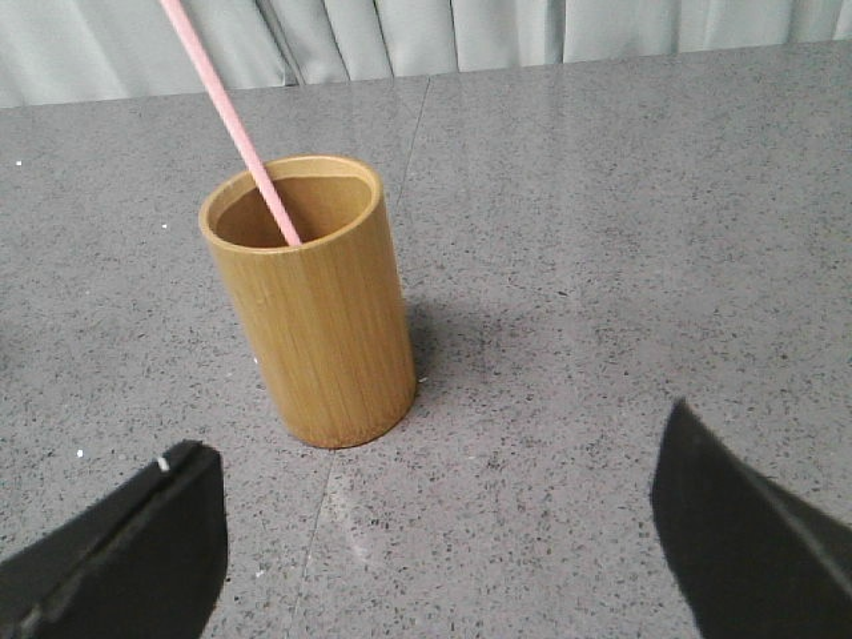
1. Is the robot's tool lined up with the bamboo holder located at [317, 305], allowing 0.04 m of error? (Y/N)
N
2. Is the robot's tool lined up with the pale pink chopstick, allowing 0.05 m of error? (Y/N)
N
3. Tell me whether the jaws would still fall short of the pale pink chopstick once pushed 0.51 m along their axis. (Y/N)
N
